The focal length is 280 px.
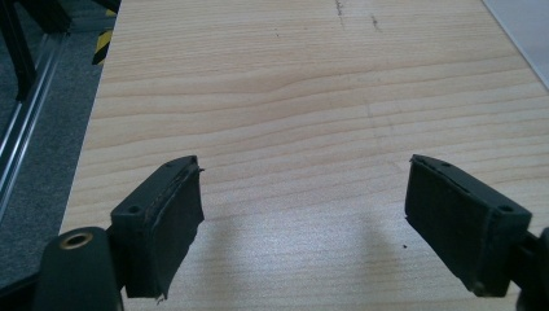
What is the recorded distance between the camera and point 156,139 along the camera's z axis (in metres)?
0.13

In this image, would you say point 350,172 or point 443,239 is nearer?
point 443,239

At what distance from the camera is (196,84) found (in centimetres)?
14.8

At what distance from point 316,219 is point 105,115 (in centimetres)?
11.4

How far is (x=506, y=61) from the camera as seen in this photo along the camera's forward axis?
15.3 cm

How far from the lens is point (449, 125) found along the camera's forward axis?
0.438 ft

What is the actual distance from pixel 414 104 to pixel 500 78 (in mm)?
52

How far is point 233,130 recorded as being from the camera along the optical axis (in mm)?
134

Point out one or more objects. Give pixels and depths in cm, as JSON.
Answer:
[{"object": "box", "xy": [527, 26], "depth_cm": 16.5}]

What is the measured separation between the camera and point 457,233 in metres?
0.07

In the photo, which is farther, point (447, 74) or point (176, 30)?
point (176, 30)

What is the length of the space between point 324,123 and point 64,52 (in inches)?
51.58

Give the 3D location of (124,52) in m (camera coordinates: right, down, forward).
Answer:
(-0.086, -0.059, 0.161)

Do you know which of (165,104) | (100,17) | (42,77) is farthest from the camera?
(100,17)

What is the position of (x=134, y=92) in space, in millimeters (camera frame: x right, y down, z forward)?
(-73, -33, 146)

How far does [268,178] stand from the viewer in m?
0.12

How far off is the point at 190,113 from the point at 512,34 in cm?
18.9

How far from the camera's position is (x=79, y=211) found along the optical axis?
0.12 meters
